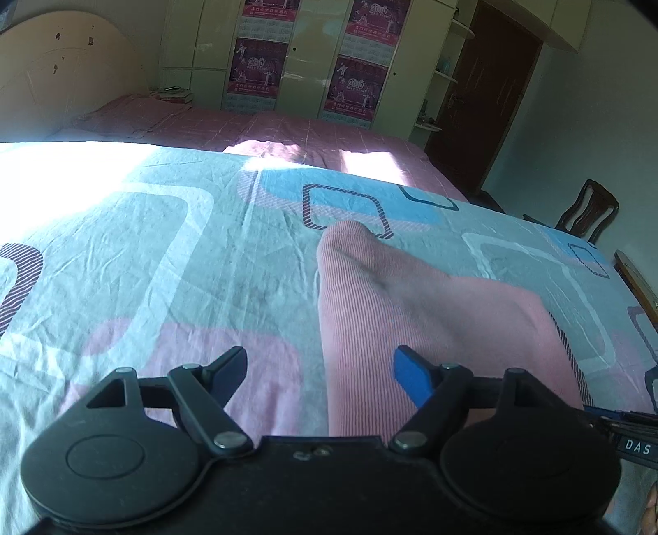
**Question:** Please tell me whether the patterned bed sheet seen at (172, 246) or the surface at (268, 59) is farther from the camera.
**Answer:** surface at (268, 59)

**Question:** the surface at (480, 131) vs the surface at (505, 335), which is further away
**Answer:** surface at (480, 131)

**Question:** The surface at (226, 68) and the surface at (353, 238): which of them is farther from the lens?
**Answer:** surface at (226, 68)

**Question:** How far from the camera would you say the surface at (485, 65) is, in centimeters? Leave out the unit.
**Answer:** 209.5

